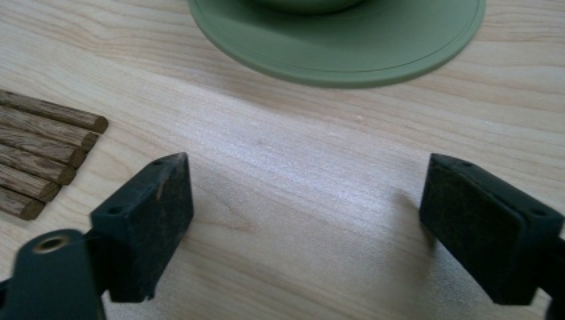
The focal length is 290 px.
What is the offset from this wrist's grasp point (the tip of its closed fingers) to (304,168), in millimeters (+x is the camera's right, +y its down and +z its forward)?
(0, -5, -2)

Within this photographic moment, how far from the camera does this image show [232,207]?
10.3 centimetres

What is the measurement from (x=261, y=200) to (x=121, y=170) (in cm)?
5.5

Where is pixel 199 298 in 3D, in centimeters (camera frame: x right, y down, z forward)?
(-2.6, 4.3, 9.0)

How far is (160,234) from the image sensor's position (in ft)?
0.233

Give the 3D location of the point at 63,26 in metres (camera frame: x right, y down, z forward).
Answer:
(-0.111, -0.069, 0.146)

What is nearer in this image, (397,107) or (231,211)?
(231,211)

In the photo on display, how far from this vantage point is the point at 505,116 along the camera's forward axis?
0.397ft

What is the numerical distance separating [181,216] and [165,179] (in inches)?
0.56

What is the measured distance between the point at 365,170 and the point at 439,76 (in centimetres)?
6.1

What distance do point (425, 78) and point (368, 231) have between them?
77 millimetres

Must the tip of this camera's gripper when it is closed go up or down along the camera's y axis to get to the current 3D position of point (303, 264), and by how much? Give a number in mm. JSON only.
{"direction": "down", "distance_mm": 26}

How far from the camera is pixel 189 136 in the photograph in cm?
11.6

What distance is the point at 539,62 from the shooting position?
5.31 inches

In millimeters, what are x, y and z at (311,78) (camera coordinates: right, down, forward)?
(13, -36, 125)

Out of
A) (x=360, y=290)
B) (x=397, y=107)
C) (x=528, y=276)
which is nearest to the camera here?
(x=528, y=276)

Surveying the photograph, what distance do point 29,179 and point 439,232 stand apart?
141mm

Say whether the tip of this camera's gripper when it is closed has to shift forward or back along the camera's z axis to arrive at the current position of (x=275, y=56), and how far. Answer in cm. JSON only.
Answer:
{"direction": "forward", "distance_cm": 1.8}

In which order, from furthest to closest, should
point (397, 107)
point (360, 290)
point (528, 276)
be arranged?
point (397, 107) → point (360, 290) → point (528, 276)

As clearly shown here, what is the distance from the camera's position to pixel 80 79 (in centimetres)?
13.0

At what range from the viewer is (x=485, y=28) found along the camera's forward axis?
145mm

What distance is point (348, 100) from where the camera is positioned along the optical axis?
0.124m

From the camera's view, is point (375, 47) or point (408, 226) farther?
point (375, 47)

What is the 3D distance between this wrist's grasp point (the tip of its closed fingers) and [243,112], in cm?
3.9

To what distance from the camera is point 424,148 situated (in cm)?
11.4

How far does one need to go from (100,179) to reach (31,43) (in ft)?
0.297

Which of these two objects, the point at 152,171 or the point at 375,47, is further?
the point at 375,47
